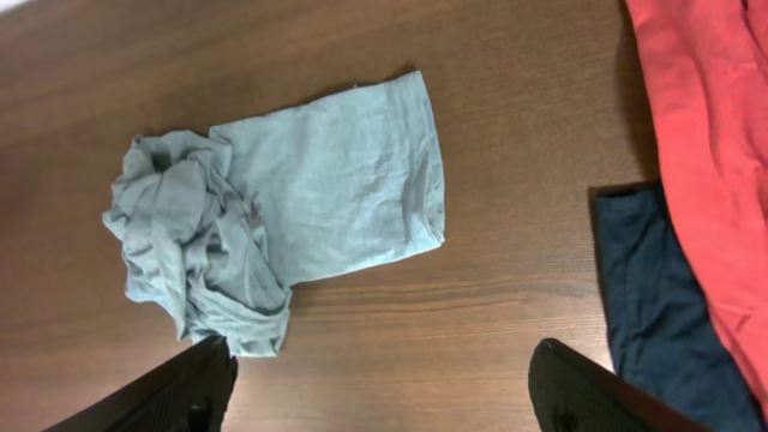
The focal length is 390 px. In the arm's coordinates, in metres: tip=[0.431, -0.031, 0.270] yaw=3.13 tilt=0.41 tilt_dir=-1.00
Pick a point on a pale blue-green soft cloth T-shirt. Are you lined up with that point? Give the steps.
Pale blue-green soft cloth T-shirt: pixel (311, 205)
Spot straight below the gripper: (452, 228)
Gap right in the picture ≈ -0.140 m
Gap up in the picture ≈ 0.018 m
Picture right, in the arm's axes = (cos(yaw), sin(yaw)) = (cos(3.13), sin(3.13)) = (-1.000, 0.012)
Picture up, in the arm's axes = (-sin(yaw), cos(yaw)) = (-0.012, -1.000)
Move = gap right · picture right + gap up · picture up = -0.140 · (-1.000, 0.012) + 0.018 · (-0.012, -1.000) = (0.140, -0.020) m
Target = tip + move = (0.431, -0.031) + (0.140, -0.020) = (0.571, -0.051) m
Distance to move = √(0.140² + (-0.020)²) = 0.141 m
Lined up (within 0.02 m)? 0.141 ≥ 0.02, so no
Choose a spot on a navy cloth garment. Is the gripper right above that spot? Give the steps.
Navy cloth garment: pixel (660, 313)
Spot straight below the gripper: (452, 228)
Gap right in the picture ≈ 0.172 m
Gap up in the picture ≈ -0.063 m
Picture right, in the arm's axes = (cos(yaw), sin(yaw)) = (cos(3.13), sin(3.13)) = (-1.000, 0.012)
Picture up, in the arm's axes = (-sin(yaw), cos(yaw)) = (-0.012, -1.000)
Move = gap right · picture right + gap up · picture up = 0.172 · (-1.000, 0.012) + (-0.063) · (-0.012, -1.000) = (-0.171, 0.065) m
Target = tip + move = (0.431, -0.031) + (-0.171, 0.065) = (0.260, 0.034) m
Distance to move = √((-0.171)² + 0.065²) = 0.183 m
Lined up (within 0.02 m)? 0.183 ≥ 0.02, so no
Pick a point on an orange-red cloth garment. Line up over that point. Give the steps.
Orange-red cloth garment: pixel (708, 143)
Spot straight below the gripper: (452, 228)
Gap right in the picture ≈ 0.184 m
Gap up in the picture ≈ 0.073 m
Picture right, in the arm's axes = (cos(yaw), sin(yaw)) = (cos(3.13), sin(3.13)) = (-1.000, 0.012)
Picture up, in the arm's axes = (-sin(yaw), cos(yaw)) = (-0.012, -1.000)
Move = gap right · picture right + gap up · picture up = 0.184 · (-1.000, 0.012) + 0.073 · (-0.012, -1.000) = (-0.185, -0.071) m
Target = tip + move = (0.431, -0.031) + (-0.185, -0.071) = (0.246, -0.102) m
Distance to move = √((-0.185)² + (-0.071)²) = 0.198 m
Lined up before the move (within 0.02 m)? 0.198 ≥ 0.02, so no
